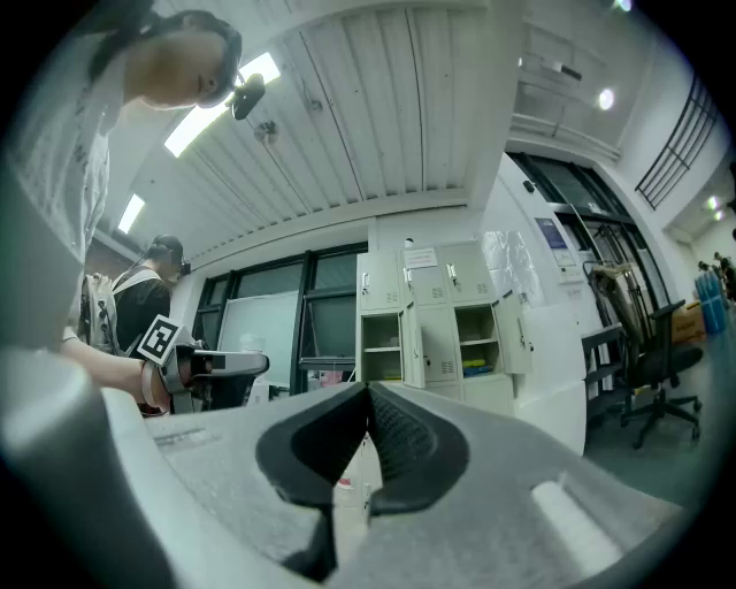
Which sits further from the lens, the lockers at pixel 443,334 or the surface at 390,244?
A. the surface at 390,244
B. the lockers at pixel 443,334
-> A. the surface at 390,244
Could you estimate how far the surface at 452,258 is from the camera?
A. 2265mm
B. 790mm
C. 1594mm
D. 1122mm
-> D. 1122mm
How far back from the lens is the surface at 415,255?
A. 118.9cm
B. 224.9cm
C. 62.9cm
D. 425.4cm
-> A. 118.9cm
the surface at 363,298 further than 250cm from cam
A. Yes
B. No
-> B. No
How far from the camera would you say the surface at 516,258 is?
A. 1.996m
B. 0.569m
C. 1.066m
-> C. 1.066m
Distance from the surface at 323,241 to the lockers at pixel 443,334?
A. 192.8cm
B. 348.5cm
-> A. 192.8cm
